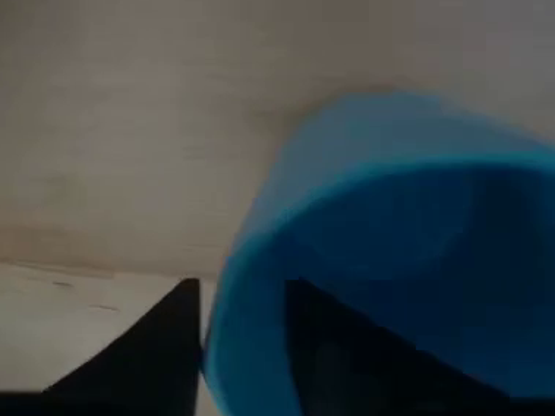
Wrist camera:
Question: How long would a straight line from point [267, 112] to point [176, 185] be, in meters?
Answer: 0.046 meters.

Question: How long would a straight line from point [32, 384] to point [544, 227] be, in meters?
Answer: 0.242 meters.

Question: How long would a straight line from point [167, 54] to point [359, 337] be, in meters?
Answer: 0.130 meters.

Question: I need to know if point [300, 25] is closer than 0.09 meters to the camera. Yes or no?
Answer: No.

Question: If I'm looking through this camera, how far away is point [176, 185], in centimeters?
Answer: 18.7 centimeters.

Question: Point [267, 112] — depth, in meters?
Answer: 0.174 meters.

